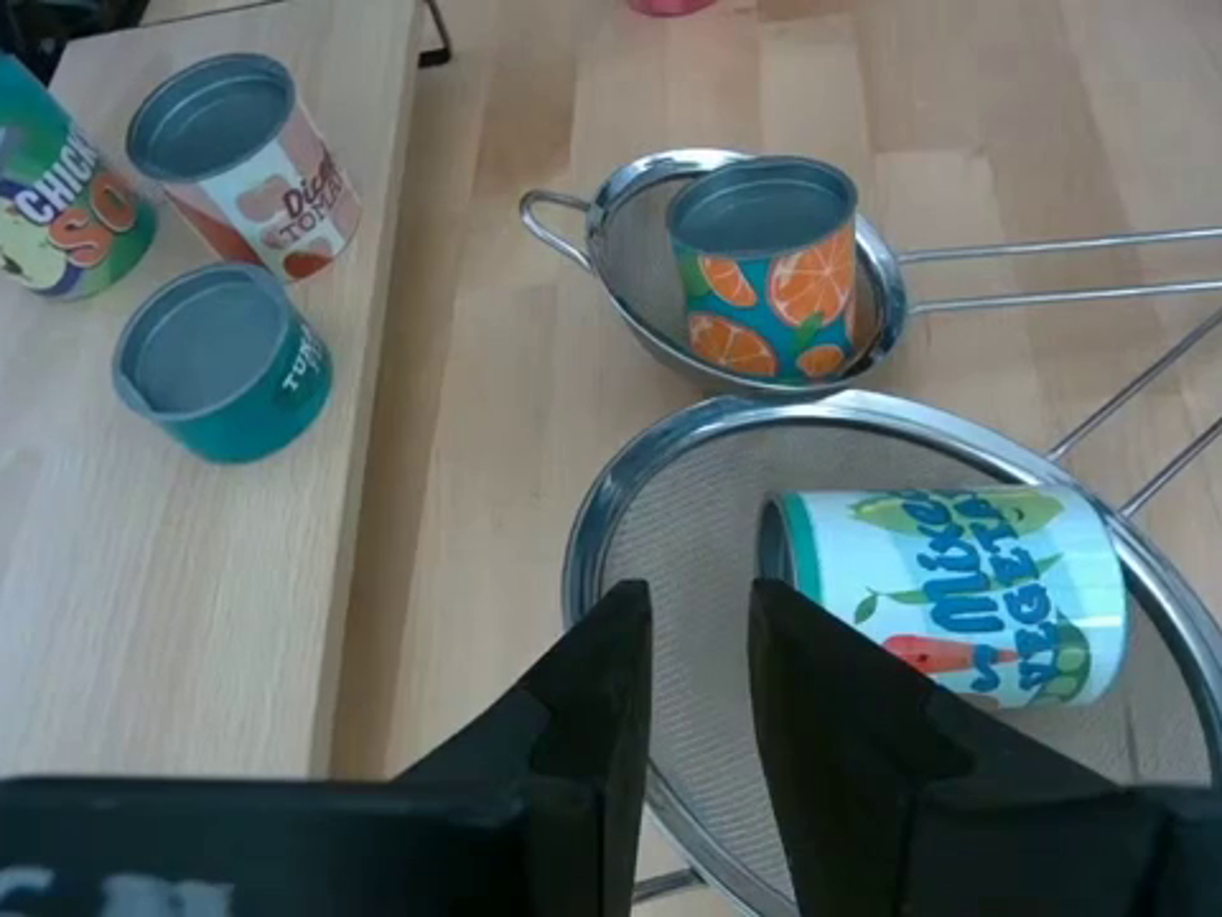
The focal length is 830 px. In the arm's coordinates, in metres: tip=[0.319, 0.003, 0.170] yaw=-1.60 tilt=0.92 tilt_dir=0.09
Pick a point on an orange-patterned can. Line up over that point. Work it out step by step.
Orange-patterned can: pixel (765, 268)
Going straight down, the gripper lands at: (736, 825)
Offset right in the picture: about 0.023 m
Offset up in the picture: about 0.153 m
Picture right, in the arm's axes = (cos(yaw), sin(yaw)) = (cos(-1.60), sin(-1.60)) = (-0.029, -1.000)
Picture up, in the arm's axes = (-sin(yaw), cos(yaw)) = (1.000, -0.029)
Move = offset right * picture right + offset up * picture up = 0.023 * (-0.029, -1.000) + 0.153 * (1.000, -0.029) = (0.152, -0.027) m
Target = tip + move = (0.319, 0.003) + (0.152, -0.027) = (0.471, -0.024) m
Length of the move = sqrt(0.152^2 + (-0.027)^2) = 0.154 m
Already lined up (within 0.02 m)? 0.154 >= 0.02, so no
